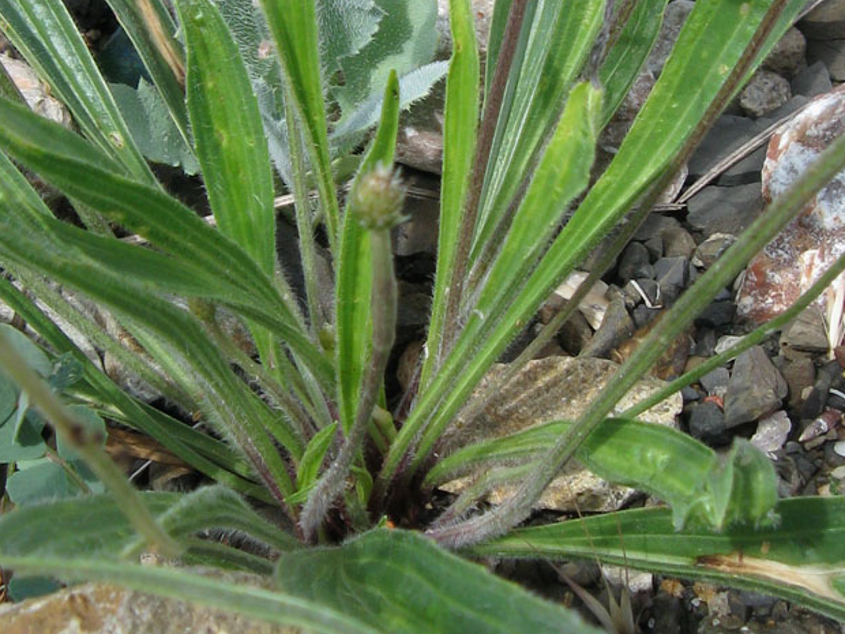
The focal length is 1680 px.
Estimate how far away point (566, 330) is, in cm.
33.5
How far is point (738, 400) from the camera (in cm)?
31.5
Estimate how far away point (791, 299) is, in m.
0.327
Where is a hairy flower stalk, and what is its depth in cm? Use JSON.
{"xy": [378, 225], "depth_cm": 20.5}
